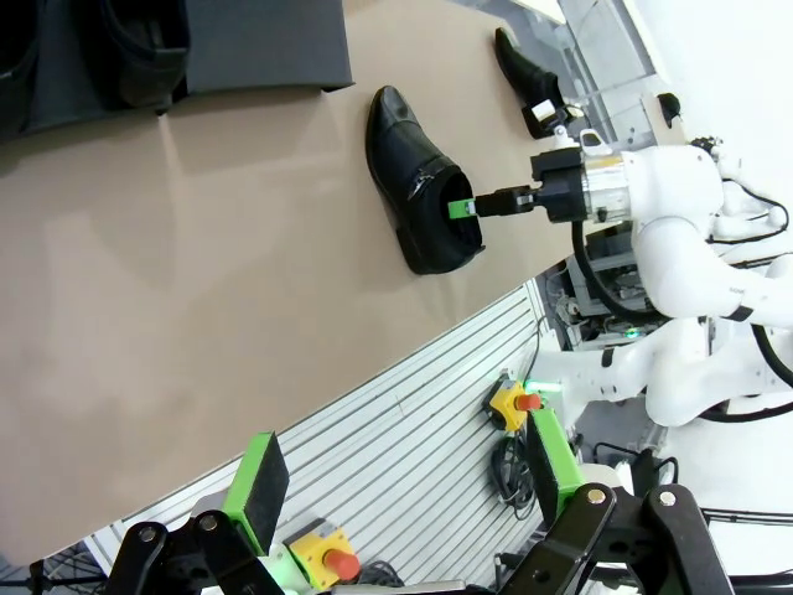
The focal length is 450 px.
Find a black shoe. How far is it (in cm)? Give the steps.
Pixel: (416, 179)
Edge pixels: (383, 193), (454, 164)
Apparent size = √((454 − 383)² + (193 − 164)²) = 77 px
Physical size ≈ 10.2 cm
Distance from the camera = focal length × physical size / apparent size = 450 × 10.2 / 77 = 59.6 cm
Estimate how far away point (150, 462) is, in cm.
35.6
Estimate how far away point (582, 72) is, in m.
3.483
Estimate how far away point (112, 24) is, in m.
0.231
